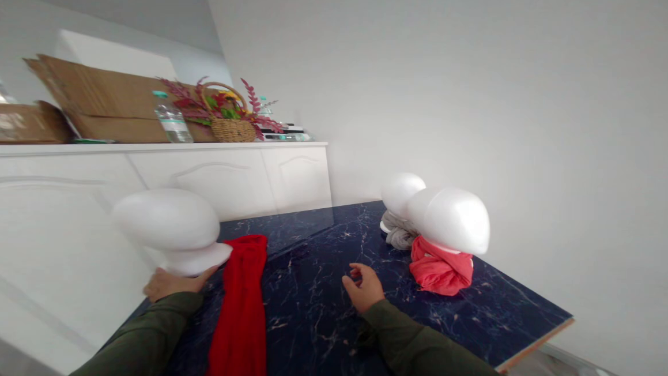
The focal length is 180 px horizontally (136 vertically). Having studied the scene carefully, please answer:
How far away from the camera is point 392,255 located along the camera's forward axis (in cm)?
52.0

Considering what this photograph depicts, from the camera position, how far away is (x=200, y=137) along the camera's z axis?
878mm

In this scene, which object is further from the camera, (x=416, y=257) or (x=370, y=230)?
(x=370, y=230)

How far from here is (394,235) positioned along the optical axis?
0.550 metres

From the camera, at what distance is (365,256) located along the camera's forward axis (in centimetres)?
52.7

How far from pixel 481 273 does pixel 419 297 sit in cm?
20.0

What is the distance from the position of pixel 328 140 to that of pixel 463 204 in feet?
3.199

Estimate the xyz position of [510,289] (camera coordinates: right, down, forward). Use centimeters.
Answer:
(40.9, 31.4, 34.4)

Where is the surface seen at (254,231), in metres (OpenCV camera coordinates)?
(-0.299, 0.228, 0.769)

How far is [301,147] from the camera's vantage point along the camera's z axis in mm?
1080

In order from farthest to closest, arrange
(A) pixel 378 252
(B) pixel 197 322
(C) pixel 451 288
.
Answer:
(A) pixel 378 252
(B) pixel 197 322
(C) pixel 451 288

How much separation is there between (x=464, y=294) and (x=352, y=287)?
0.870 feet

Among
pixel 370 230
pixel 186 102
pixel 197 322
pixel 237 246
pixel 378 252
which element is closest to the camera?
pixel 197 322

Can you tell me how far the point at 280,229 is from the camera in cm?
76.1

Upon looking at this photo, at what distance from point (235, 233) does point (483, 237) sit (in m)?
0.820

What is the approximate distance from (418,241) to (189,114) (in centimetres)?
103.4

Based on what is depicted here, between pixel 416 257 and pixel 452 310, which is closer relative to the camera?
pixel 452 310

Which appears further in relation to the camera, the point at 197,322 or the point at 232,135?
the point at 232,135

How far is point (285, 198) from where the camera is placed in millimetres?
1110

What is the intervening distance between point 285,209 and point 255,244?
1.630 feet

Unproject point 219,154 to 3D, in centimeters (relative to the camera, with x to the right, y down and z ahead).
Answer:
(-45.6, -17.9, 85.6)

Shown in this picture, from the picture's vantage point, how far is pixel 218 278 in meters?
0.546

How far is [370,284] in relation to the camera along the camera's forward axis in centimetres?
34.2
